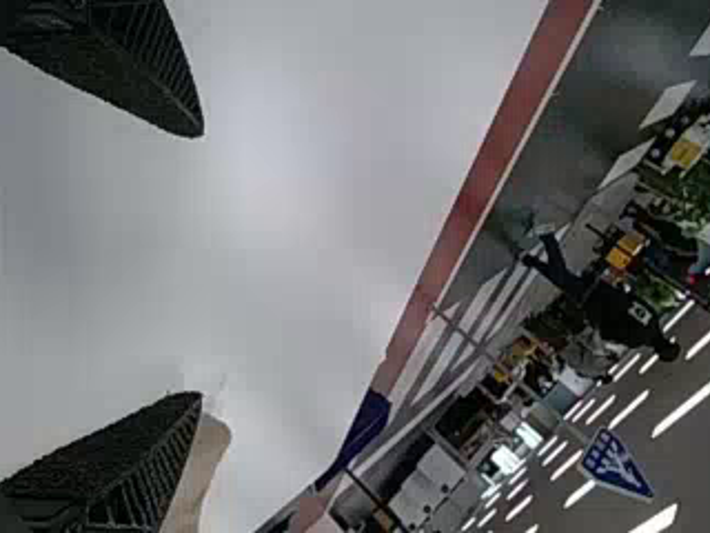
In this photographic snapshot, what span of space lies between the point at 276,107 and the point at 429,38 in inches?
5.36

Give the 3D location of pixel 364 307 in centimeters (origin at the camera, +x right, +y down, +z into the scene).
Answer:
(1.4, 5.0, 59.1)

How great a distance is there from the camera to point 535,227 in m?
4.885

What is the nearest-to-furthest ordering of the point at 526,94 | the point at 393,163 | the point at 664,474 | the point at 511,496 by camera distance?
1. the point at 393,163
2. the point at 526,94
3. the point at 664,474
4. the point at 511,496

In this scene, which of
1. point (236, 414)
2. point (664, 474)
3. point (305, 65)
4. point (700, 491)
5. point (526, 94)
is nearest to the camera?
point (305, 65)

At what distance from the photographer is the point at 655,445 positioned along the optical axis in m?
5.922

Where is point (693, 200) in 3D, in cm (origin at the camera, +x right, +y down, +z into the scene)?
(531.5, -103.1, 705.5)

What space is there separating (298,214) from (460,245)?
333.9 centimetres

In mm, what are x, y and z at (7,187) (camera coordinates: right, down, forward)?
(-146, -33, 215)

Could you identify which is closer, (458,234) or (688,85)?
(458,234)

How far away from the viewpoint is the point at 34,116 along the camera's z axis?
0.666 feet

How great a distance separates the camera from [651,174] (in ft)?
23.265

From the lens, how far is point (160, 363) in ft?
1.221

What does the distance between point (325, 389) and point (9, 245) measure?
50.2 cm

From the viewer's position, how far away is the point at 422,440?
8650 mm

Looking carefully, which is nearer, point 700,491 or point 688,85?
point 700,491

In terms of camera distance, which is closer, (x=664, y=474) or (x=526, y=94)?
(x=526, y=94)

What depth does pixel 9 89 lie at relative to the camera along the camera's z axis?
0.629 feet

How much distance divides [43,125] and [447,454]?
8905 millimetres

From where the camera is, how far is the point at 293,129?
1.019 ft

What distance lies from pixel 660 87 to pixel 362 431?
16.500 ft

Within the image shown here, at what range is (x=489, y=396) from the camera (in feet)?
28.245

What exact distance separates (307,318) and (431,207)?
0.187 metres
